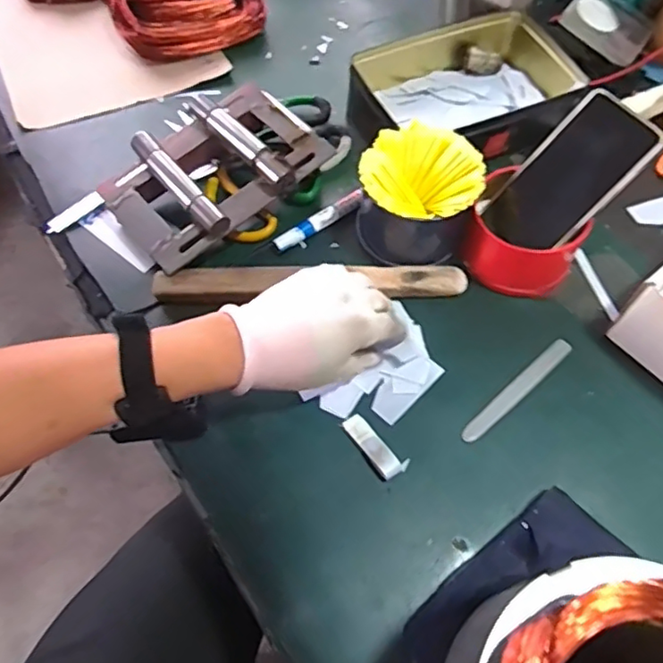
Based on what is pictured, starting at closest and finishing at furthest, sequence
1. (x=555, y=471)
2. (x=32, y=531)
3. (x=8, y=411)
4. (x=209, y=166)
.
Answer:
(x=8, y=411), (x=555, y=471), (x=209, y=166), (x=32, y=531)

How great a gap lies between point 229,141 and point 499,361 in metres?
0.348

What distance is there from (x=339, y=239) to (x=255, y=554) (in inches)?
12.04

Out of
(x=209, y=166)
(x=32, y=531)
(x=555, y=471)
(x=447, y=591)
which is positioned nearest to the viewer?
(x=447, y=591)

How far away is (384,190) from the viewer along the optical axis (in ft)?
1.692

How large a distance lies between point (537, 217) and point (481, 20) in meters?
0.273

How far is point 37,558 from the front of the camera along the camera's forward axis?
46.51 inches

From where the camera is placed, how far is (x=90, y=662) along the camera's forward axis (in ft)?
1.686

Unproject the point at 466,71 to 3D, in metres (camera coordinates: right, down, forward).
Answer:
(0.157, -0.302, 0.690)

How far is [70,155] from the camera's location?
65.0 cm

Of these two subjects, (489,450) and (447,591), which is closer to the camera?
(447,591)

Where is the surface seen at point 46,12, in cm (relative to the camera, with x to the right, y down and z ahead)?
(-37.2, -41.6, 77.5)

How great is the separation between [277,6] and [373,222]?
482mm

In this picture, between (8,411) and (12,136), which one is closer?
(8,411)

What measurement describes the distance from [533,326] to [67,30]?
674mm

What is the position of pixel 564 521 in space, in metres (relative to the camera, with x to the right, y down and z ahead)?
(0.170, 0.138, 0.433)

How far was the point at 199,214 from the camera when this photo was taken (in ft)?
1.776

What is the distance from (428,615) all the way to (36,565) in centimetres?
103.0

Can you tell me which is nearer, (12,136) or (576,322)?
(576,322)

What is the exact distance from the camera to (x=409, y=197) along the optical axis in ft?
1.746

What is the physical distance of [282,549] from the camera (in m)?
0.453

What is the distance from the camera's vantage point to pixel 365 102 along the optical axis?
639mm

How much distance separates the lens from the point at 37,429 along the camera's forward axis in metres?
0.375
